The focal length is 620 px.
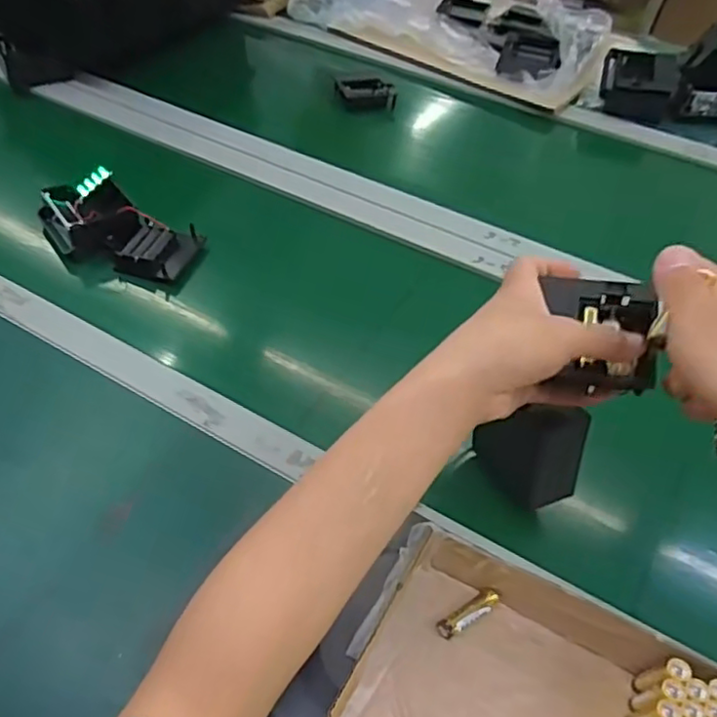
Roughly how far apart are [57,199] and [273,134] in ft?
2.448

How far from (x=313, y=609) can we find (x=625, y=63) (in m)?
0.951

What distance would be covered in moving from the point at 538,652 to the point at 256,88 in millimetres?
1160

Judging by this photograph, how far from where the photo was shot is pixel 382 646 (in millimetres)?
417

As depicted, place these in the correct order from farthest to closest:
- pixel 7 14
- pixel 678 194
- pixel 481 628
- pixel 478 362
pixel 678 194
pixel 7 14
pixel 481 628
pixel 478 362

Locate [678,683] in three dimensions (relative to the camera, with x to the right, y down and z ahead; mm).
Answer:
(194, 203, 387)

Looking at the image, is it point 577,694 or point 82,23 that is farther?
point 82,23

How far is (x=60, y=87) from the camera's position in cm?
93.6

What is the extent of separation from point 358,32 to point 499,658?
100.6cm

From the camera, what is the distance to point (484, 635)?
436mm

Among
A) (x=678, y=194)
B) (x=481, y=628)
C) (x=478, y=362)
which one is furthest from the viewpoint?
(x=678, y=194)

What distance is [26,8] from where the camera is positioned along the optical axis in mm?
885

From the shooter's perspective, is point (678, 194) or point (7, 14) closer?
point (7, 14)

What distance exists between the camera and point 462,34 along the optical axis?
1.138 m

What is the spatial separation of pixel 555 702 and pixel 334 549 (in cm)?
20.2

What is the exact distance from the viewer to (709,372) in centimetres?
35.8

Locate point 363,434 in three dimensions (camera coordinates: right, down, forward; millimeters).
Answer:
(1, 49, 379)

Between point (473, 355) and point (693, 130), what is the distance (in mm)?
803

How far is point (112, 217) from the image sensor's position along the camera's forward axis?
2.298 feet

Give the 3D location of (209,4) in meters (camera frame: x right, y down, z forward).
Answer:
(-0.263, -0.585, 1.111)

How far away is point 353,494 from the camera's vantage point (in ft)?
1.195

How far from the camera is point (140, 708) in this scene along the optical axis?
30.7cm

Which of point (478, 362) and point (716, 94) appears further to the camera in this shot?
point (716, 94)
